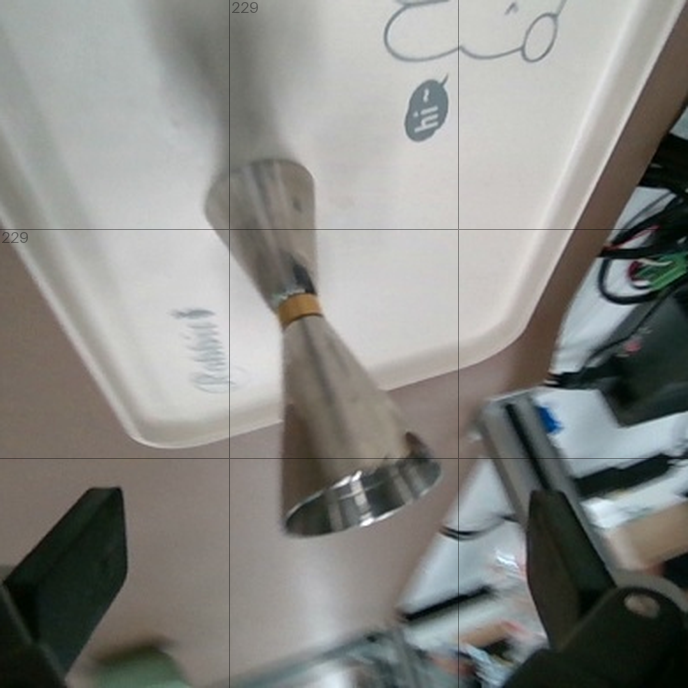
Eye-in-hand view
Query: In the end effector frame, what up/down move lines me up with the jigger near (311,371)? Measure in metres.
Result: Looks like 0.032 metres up.
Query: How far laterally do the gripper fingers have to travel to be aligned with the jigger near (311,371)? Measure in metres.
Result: Estimate: 0.006 metres to the left.
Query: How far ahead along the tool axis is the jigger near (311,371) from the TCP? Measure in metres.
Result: Something like 0.028 metres.
